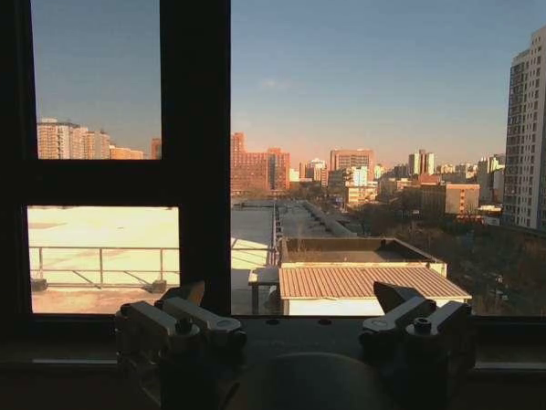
### Which is nearest the camera out of the spot at pixel 186,63 and the spot at pixel 14,355?
(1) the spot at pixel 14,355
(2) the spot at pixel 186,63
1

### What is the depth value of the spot at pixel 131,165?
(1) 903 millimeters
(2) 484 millimeters
(3) 1683 millimeters
(4) 260 millimeters
1

### What's the camera depth reading for the spot at pixel 326,102?
(1) 194 millimeters
(2) 90 millimeters
(3) 417 millimeters
(4) 899 millimeters
4

### Give the depth of the spot at pixel 271,83 relative to the camera.
(1) 893 millimeters
(2) 628 millimeters
1

### How far is the spot at pixel 419,16 from where the picture was taken?
(1) 871 millimeters
(2) 1882 millimeters
(3) 186 millimeters
(4) 403 millimeters
1

### How far from the camera would you say the spot at pixel 329,25 is?
(1) 875 millimeters
(2) 583 millimeters
1

### How far apart are the spot at pixel 326,102 and the spot at pixel 14,355 in real space, point to point?
(1) 416 millimeters
(2) 610 millimeters
(3) 1313 millimeters
(4) 895 millimeters
4

